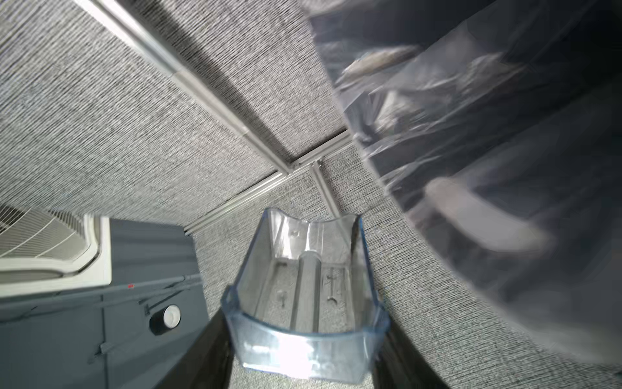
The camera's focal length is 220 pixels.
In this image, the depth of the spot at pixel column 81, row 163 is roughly 42.4 cm.
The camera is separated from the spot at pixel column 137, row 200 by 58.8 cm.
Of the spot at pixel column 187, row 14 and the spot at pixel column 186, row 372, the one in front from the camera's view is the spot at pixel column 186, row 372.
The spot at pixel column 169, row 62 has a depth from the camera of 30.9 cm.
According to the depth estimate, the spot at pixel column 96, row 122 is 37.2 cm from the camera.
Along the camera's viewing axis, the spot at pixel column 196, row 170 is 59.5 cm out.
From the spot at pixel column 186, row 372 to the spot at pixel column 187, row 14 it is 39.9 cm.
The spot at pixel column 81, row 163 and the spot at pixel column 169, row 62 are 29.5 cm apart.
